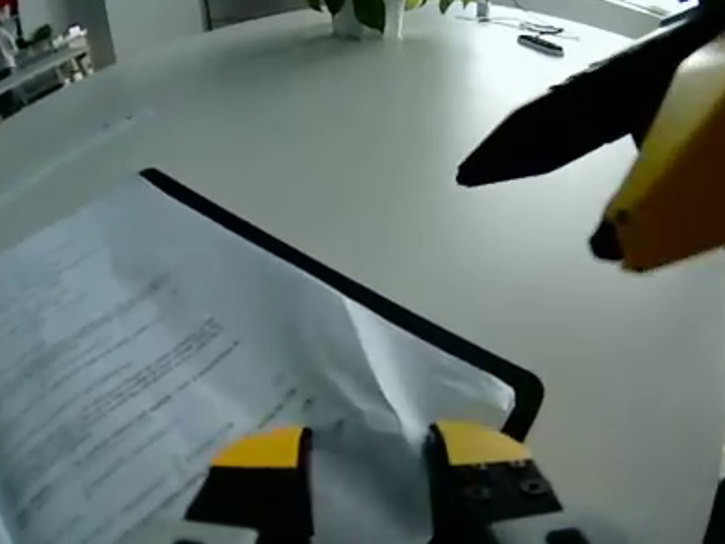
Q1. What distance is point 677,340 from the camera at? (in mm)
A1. 147mm.

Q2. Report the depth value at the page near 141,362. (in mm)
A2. 142mm.

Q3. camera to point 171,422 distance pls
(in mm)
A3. 123mm.

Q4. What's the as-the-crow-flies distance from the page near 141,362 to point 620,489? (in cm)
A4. 19.4cm.

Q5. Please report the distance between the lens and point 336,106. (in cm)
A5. 35.7cm.

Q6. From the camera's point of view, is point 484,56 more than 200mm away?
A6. Yes.

